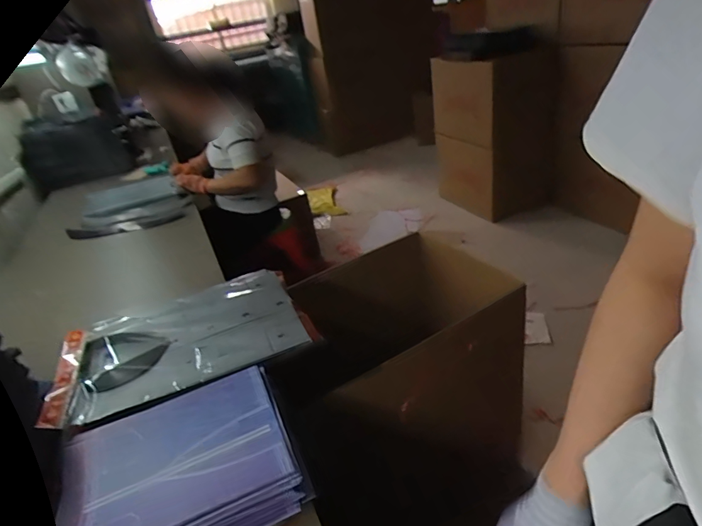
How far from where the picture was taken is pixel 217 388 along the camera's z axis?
0.67 meters

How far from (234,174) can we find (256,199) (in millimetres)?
218

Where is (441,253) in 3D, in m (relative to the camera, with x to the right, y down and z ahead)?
(0.285, -0.031, 1.374)

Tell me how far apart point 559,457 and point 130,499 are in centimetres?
50.1

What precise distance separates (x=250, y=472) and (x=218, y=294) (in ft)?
1.65

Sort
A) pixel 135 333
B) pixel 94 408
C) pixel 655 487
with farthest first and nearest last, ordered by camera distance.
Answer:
pixel 135 333 → pixel 94 408 → pixel 655 487

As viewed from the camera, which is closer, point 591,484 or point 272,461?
point 591,484

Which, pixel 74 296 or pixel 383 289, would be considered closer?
pixel 383 289

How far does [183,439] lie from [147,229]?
1250 millimetres

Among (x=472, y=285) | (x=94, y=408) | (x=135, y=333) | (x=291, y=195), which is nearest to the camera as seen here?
(x=94, y=408)

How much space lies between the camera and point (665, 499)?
0.927ft

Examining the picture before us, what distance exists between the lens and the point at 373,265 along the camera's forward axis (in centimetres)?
126.1

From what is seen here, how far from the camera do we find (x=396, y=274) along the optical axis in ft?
4.27

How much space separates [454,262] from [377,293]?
0.983 ft

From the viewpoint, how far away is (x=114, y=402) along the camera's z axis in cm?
70.5

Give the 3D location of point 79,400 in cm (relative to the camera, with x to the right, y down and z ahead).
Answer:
(-44.7, 22.6, 71.6)

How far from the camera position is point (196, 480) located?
0.55 metres

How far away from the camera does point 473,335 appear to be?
92.2cm

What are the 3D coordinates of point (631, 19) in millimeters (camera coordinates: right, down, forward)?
(1351, -1172, 2096)

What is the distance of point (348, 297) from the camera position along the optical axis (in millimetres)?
1247

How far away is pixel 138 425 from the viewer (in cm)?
64.5

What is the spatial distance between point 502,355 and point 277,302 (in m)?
0.51

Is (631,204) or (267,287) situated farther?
(631,204)
